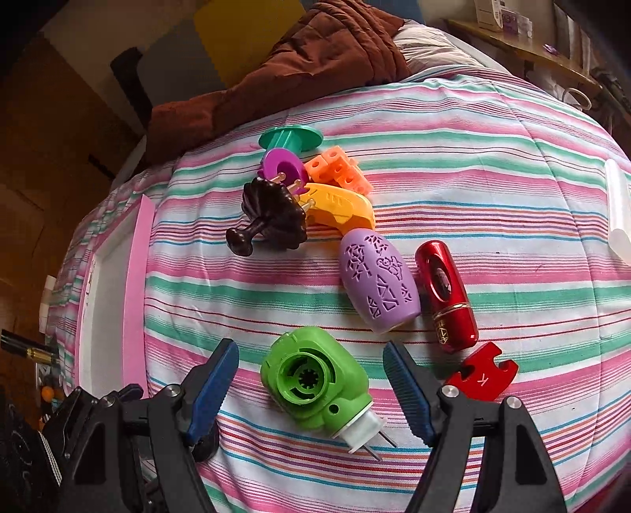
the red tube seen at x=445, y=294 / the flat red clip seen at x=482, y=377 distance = 5.5 cm.
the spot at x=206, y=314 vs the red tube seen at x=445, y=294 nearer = The red tube seen at x=445, y=294.
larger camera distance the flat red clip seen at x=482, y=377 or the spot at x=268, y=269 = The spot at x=268, y=269.
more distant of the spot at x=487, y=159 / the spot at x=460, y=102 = The spot at x=460, y=102.
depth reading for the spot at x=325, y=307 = 16.9 cm.
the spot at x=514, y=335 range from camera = 11.5 cm.
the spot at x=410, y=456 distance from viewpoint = 10.8 cm.
